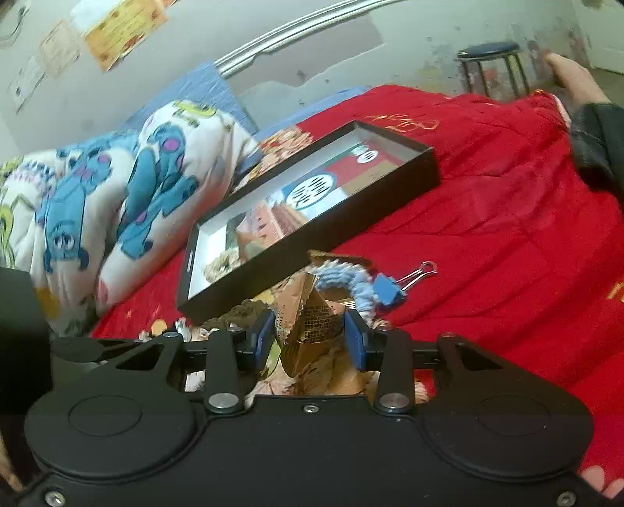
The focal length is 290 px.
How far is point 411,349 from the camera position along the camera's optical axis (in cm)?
8.0

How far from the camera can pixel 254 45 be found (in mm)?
994

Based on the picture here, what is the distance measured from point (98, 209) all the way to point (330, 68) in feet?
3.54

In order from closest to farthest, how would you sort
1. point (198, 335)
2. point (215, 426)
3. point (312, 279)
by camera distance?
point (215, 426) < point (312, 279) < point (198, 335)

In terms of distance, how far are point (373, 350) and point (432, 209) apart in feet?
0.68

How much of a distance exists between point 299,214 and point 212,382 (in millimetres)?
315

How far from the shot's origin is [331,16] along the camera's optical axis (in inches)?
38.42

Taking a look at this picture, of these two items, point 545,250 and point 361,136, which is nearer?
point 545,250

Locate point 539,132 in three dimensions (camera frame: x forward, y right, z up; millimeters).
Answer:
(243, 270, 133)

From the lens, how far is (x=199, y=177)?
19.54 inches

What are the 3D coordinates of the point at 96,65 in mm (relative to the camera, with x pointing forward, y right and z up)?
(843, -962, 808)

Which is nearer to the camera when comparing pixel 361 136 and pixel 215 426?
pixel 215 426

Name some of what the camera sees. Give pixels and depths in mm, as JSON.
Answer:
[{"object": "blue binder clip", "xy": [394, 290], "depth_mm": 199}, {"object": "stool", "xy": [489, 49], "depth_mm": 803}, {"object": "blue scrunchie", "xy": [343, 283], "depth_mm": 207}, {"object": "black box lid", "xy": [389, 194], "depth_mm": 277}, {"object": "monster-print duvet", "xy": [116, 202], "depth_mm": 479}]

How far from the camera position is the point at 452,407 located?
0.05 metres

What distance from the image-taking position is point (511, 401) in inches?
1.84

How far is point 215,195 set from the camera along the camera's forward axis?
1.770 ft

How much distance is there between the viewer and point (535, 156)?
23.2cm

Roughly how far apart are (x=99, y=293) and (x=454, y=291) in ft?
1.99
